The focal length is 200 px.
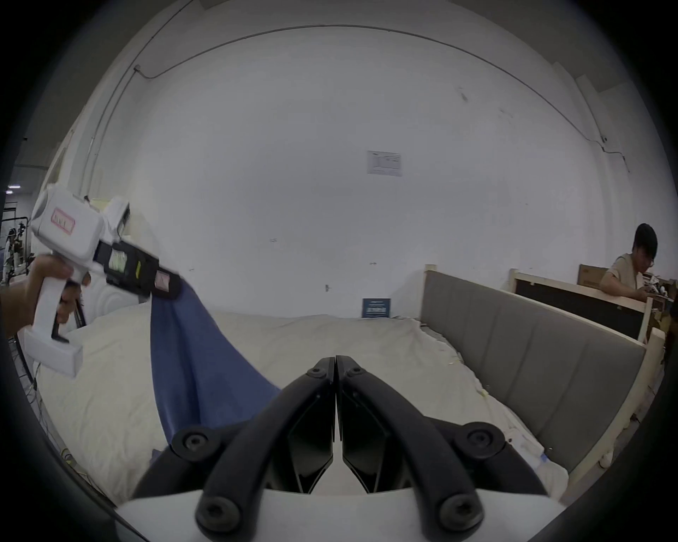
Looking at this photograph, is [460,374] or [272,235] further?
[272,235]

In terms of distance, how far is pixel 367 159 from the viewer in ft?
3.67

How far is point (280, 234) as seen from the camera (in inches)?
46.11

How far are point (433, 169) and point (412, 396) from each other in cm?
128.8

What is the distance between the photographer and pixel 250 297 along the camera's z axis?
1209mm

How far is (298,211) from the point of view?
45.53 inches

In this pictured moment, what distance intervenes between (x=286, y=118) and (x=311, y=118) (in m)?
0.17

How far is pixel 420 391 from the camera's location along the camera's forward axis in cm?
49.7

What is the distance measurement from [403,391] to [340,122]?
1464mm

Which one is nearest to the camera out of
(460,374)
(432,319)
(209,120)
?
(460,374)

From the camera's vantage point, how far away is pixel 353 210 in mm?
1161

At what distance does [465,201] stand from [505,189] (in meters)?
0.47

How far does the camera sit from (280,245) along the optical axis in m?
1.18

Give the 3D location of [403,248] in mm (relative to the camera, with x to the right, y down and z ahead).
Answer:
(393, -139, 1195)

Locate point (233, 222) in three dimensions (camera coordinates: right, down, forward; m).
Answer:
(-0.680, -0.316, 1.154)

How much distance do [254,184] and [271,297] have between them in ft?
2.41

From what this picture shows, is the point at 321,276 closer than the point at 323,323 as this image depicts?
No

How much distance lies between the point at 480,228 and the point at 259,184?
5.038 feet

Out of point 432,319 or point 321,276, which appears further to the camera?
point 321,276

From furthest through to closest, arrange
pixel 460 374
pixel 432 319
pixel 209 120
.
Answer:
pixel 209 120
pixel 432 319
pixel 460 374

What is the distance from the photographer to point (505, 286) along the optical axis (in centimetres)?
124.3

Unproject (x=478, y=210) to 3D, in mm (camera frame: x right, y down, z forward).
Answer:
(991, -437, 1163)

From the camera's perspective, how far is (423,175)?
113.4cm
